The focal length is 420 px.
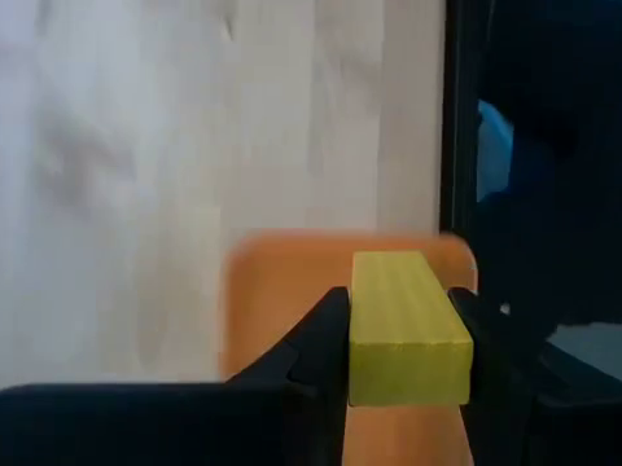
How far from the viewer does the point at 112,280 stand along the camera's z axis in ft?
0.72

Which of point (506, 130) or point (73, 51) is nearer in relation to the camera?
point (73, 51)

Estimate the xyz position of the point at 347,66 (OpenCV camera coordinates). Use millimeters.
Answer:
(23, -103, 258)

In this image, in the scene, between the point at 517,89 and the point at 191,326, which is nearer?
the point at 191,326

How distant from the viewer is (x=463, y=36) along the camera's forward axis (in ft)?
0.91

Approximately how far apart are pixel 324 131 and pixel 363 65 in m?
0.05

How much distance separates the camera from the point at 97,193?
0.22m

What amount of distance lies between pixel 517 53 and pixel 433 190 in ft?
0.39

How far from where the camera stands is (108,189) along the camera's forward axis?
219 mm

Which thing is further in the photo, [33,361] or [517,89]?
[517,89]

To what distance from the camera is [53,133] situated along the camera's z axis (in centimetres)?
21.3

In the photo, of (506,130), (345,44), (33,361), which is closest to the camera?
(33,361)

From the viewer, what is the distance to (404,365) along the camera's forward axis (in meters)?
0.07

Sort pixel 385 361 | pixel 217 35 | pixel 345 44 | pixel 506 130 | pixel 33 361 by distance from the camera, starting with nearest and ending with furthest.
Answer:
pixel 385 361, pixel 33 361, pixel 217 35, pixel 345 44, pixel 506 130

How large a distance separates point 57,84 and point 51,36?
0.02 metres

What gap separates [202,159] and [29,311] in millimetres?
109

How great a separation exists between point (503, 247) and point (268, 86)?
7.24 inches

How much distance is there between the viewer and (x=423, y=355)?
74 mm

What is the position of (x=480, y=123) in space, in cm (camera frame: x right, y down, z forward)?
(11.6, -7.5, 27.9)

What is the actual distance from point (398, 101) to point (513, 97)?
86 mm

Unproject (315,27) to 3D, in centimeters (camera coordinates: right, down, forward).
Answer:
(0.3, -12.3, 25.2)

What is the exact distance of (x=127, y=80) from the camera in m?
0.22

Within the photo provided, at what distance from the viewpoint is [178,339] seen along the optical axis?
227 millimetres
